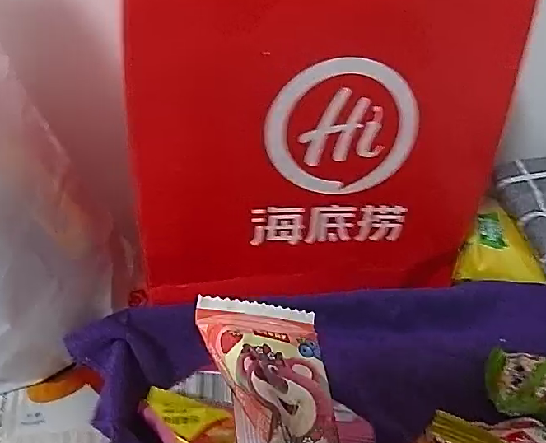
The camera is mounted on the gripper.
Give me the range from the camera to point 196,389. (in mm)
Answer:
About 212 mm.
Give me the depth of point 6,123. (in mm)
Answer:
It's 230 mm away.
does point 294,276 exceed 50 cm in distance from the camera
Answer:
No.
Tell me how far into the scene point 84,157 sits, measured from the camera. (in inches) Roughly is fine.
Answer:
About 14 in.
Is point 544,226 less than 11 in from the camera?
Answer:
No.
